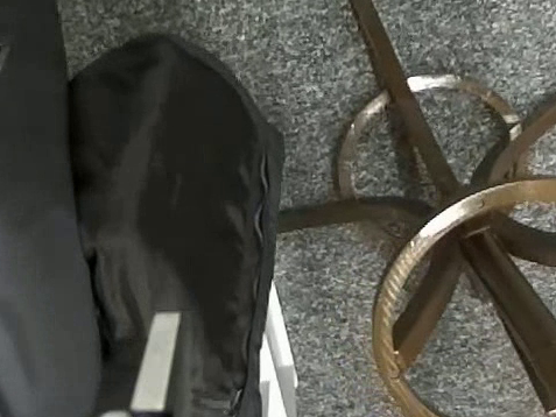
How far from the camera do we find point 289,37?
119.8 cm

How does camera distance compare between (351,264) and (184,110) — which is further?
(351,264)

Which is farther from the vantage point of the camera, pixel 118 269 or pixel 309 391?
pixel 309 391

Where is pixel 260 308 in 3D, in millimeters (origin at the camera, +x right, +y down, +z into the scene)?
(-14, 80, 636)

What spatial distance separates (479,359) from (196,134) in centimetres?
94.7

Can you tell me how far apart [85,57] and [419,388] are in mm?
789

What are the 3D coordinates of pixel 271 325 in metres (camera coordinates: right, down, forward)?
(-0.013, 0.199, 1.339)

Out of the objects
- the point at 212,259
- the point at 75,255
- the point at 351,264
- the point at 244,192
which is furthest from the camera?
the point at 351,264

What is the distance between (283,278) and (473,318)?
32.8 centimetres

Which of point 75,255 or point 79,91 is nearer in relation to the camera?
point 75,255

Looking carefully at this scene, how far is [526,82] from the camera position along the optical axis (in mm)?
1220

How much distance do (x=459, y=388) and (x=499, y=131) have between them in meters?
0.461

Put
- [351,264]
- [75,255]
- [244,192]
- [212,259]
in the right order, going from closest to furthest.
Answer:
[75,255]
[212,259]
[244,192]
[351,264]

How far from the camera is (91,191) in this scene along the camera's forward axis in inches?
20.54

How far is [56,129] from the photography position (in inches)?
21.73

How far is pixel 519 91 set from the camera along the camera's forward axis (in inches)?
48.18

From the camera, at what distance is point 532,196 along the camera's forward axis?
68.3 cm

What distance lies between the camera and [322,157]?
4.130ft

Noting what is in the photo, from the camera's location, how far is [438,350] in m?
1.371

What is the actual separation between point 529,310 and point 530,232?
152 mm

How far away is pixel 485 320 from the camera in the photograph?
135.2cm

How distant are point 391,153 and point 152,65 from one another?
71.5cm

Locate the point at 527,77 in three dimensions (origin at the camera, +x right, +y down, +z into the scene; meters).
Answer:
(0.371, -0.195, 1.217)
